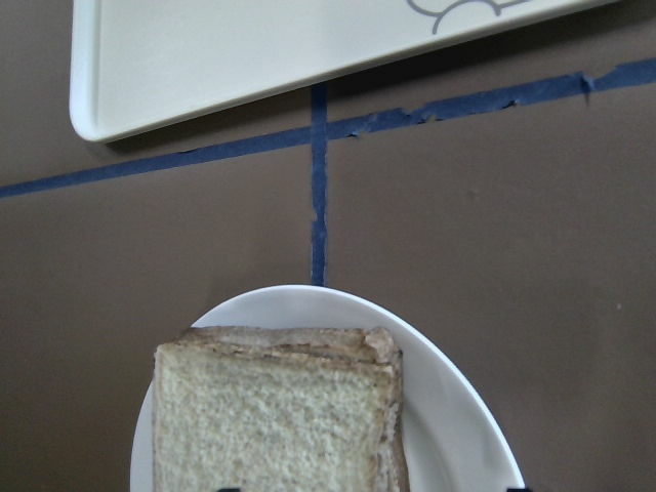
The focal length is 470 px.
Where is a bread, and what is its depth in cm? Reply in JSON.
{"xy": [292, 409], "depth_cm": 18.1}
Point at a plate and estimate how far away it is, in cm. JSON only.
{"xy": [454, 441], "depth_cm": 18.6}
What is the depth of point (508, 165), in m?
0.211
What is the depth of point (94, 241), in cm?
34.2
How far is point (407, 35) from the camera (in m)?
0.238
